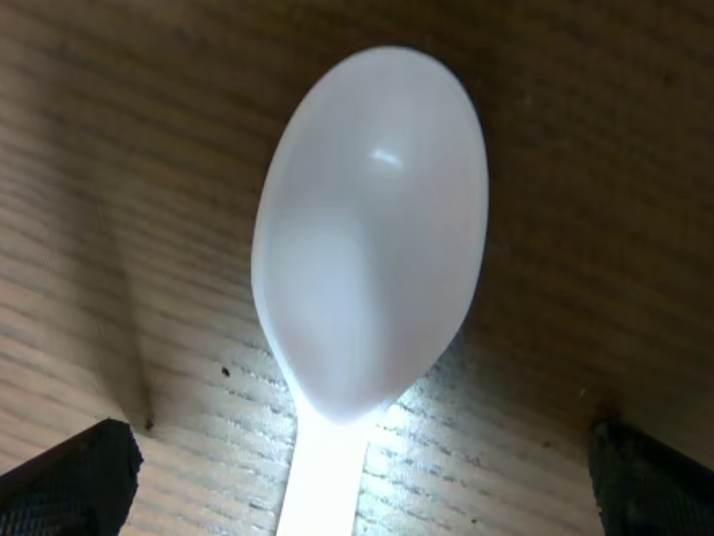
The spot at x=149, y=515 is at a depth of 11.2 cm.
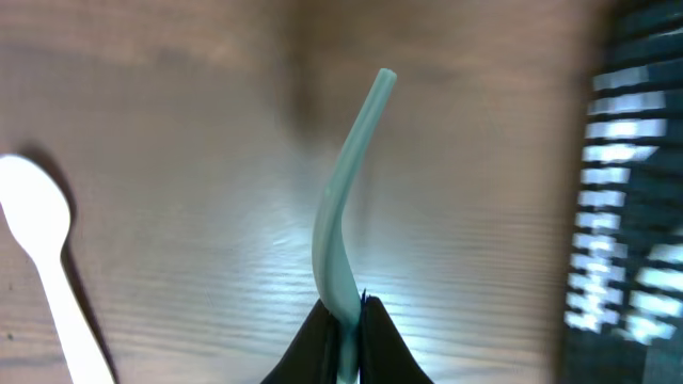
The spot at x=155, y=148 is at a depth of 20.2 cm.
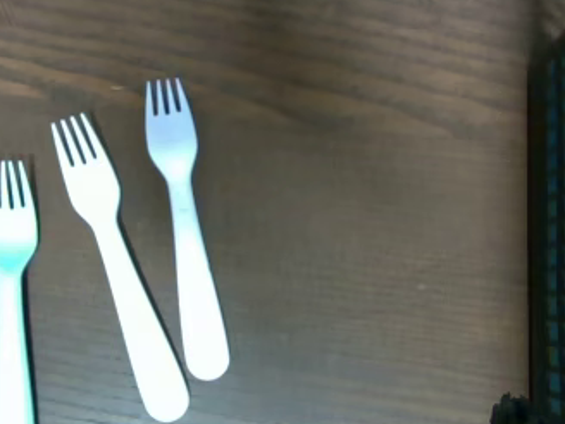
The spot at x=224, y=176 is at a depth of 29.7 cm.
